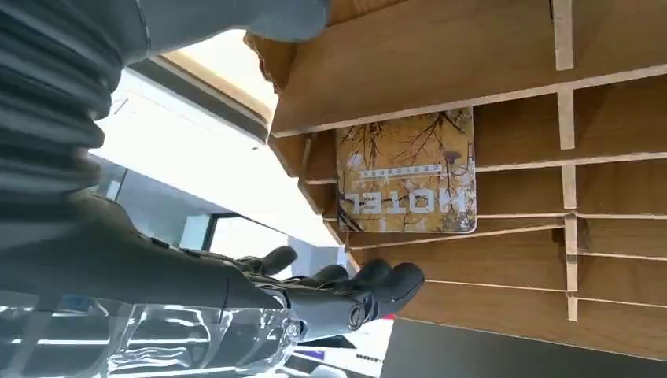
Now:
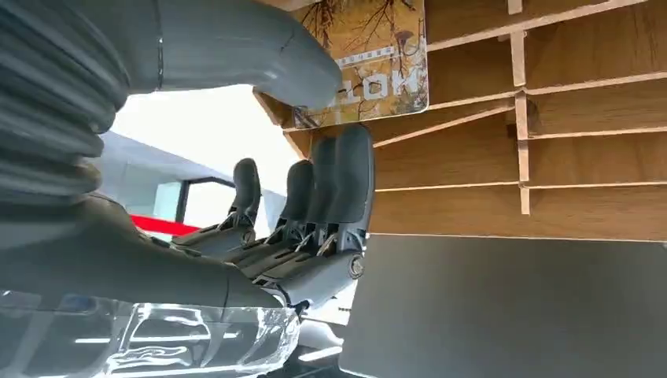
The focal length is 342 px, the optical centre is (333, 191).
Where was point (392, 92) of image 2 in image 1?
[439, 209]
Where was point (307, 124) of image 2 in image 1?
[351, 226]
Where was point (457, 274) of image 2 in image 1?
[492, 362]
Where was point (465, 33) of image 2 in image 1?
[515, 161]
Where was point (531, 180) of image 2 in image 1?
[579, 291]
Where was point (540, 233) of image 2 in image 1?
[590, 344]
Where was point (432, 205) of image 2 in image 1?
[470, 297]
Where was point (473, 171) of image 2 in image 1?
[516, 273]
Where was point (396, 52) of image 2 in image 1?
[444, 170]
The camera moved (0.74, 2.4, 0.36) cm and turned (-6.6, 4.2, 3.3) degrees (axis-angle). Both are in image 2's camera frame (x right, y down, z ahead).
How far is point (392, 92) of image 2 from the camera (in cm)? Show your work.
Match in image 1: (439, 209)
Lens distortion: small
Corrected for the turn = (439, 209) rotated by (6.6, -4.2, -3.3) degrees = (412, 164)
Shift in y = 164 − 92 = 72 px
Pixels from centre = 164 − 191 = -27 px
Depth = (focal length × move down − pixels from centre × move ahead) ÷ shift = (342 × 2.4 − (-27) × 0.36) ÷ 72 = (820.8 − (-9.72)) ÷ 72 = 830.52 ÷ 72 = 11.5 cm
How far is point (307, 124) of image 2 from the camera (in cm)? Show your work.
Match in image 1: (351, 226)
Lens distortion: small
Corrected for the turn = (351, 226) rotated by (6.6, -4.2, -3.3) degrees = (327, 186)
Shift in y = 186 − 124 = 62 px
Pixels from centre = 186 − 191 = -5 px
Depth = (focal length × move down − pixels from centre × move ahead) ÷ shift = (342 × 2.4 − (-5) × 0.36) ÷ 62 = (820.8 − (-1.8)) ÷ 62 = 822.6 ÷ 62 = 13.3 cm
